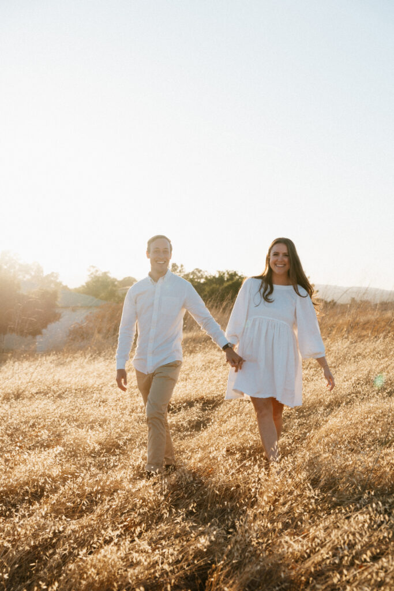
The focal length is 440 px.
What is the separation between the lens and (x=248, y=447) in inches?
149

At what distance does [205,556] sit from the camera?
88.7 inches

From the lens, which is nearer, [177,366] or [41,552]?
[41,552]

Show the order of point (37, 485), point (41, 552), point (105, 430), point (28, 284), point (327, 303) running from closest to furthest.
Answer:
point (41, 552)
point (37, 485)
point (105, 430)
point (327, 303)
point (28, 284)

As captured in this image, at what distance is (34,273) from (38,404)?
45.9 feet

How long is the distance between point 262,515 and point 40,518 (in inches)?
50.9

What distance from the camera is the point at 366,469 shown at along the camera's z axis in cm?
292

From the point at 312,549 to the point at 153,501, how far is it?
1018mm

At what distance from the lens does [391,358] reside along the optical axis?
6.75 meters

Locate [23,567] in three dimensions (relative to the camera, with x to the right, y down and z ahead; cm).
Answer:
(-91, 142, 229)

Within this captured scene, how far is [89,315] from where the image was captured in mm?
15305

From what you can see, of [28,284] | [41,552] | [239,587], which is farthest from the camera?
[28,284]

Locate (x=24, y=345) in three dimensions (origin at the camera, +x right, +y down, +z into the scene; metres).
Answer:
(-5.93, 1.72, 15.05)

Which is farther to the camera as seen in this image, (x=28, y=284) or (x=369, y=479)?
(x=28, y=284)

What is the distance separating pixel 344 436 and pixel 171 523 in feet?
5.93

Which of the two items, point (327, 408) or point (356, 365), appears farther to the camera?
point (356, 365)

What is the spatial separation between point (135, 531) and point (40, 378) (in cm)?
531

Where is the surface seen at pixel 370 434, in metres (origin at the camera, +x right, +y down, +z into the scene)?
(1.45, 1.16, 3.66)

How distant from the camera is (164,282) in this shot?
12.3 feet

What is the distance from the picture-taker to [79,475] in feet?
11.1

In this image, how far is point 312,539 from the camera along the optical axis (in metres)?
2.20

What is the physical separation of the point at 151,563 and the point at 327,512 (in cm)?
107

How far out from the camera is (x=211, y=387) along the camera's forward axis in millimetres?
6098
